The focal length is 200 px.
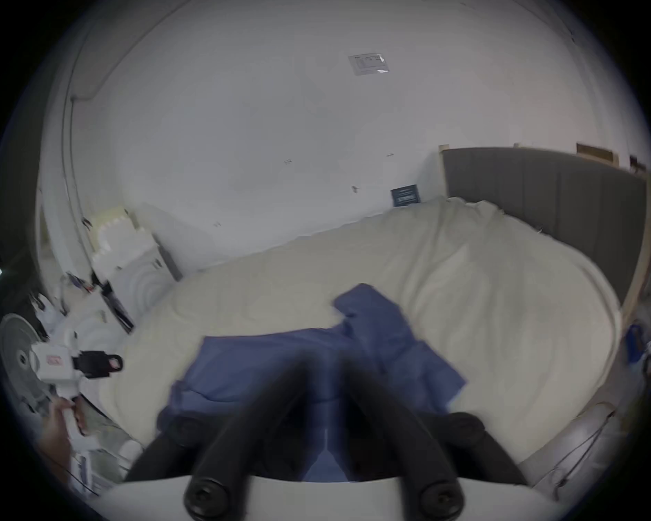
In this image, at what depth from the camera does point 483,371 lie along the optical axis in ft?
0.726

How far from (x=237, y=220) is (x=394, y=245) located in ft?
3.445

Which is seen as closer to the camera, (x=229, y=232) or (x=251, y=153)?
(x=251, y=153)

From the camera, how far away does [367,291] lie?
1.596 ft

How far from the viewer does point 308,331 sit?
43.3cm

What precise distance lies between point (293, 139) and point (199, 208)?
82.5cm

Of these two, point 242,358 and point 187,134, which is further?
point 187,134

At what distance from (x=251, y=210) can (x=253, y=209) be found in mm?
14

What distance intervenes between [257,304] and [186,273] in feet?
4.254

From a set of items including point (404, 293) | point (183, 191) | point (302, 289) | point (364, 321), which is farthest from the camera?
point (183, 191)

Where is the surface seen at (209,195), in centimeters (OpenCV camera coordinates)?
(-80.8, -45.7, 117.0)

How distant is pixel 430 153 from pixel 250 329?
137.0 cm

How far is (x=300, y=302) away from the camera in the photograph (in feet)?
1.846

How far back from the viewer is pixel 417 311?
0.391 meters

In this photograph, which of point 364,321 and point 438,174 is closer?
point 364,321

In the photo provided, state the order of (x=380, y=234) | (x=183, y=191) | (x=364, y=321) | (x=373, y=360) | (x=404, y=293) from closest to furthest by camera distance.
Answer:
(x=373, y=360) < (x=364, y=321) < (x=404, y=293) < (x=380, y=234) < (x=183, y=191)

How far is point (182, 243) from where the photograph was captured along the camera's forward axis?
4.353 feet

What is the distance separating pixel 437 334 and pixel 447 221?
560mm

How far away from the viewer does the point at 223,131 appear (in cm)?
98.5

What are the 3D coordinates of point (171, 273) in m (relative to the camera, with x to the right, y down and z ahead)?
(-1.320, 0.105, 1.348)

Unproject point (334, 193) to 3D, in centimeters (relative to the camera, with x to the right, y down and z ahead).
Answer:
(5.8, -41.2, 117.2)

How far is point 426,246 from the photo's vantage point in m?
0.593

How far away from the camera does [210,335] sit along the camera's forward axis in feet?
1.760
